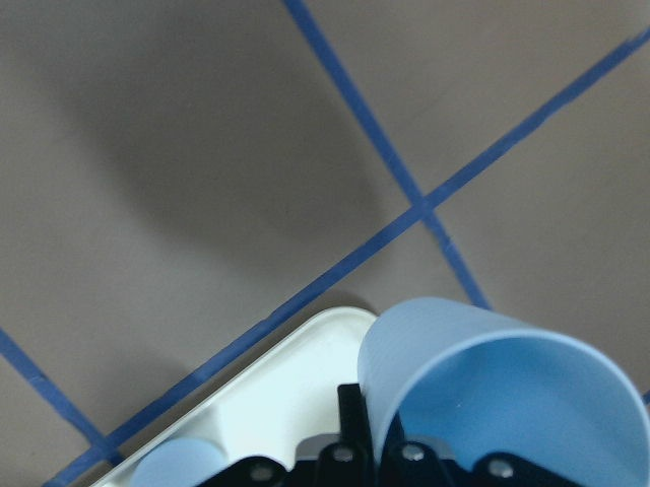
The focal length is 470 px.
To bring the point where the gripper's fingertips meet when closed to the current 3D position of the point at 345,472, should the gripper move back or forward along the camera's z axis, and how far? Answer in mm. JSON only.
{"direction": "back", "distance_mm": 53}

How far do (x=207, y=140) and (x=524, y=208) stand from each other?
0.209 m

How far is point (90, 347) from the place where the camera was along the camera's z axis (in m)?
0.270

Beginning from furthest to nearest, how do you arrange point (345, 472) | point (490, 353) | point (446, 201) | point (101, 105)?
point (446, 201)
point (101, 105)
point (490, 353)
point (345, 472)

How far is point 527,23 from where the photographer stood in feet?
0.964

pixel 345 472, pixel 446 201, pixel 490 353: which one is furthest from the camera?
pixel 446 201

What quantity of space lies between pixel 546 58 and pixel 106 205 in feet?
0.928

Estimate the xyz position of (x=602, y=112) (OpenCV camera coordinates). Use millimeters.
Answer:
(185, -90, 316)

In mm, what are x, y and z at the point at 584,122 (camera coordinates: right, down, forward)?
(172, -83, 315)

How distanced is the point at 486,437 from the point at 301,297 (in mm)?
144

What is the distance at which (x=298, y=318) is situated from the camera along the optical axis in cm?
29.5

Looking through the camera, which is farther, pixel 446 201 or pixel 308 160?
pixel 446 201

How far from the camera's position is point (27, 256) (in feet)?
0.838

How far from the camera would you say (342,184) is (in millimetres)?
286

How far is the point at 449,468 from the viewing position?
0.114 m

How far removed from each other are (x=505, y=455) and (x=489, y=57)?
0.254 m

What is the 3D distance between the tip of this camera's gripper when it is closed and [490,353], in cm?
6.2

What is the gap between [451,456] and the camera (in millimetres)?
120

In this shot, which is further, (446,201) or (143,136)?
(446,201)

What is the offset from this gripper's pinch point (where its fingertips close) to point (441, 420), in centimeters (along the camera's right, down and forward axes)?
(3.5, 1.6, 3.7)

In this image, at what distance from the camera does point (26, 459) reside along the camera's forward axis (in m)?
0.273

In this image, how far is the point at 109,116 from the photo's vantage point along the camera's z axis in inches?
9.94

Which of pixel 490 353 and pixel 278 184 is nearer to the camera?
pixel 490 353

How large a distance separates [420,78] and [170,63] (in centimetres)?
14.5

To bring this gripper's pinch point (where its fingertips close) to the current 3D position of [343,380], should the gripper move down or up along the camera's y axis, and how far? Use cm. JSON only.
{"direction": "down", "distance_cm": 3.0}

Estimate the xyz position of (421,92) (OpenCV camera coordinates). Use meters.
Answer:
(0.057, -0.093, 0.287)

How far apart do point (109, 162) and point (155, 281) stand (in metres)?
0.071
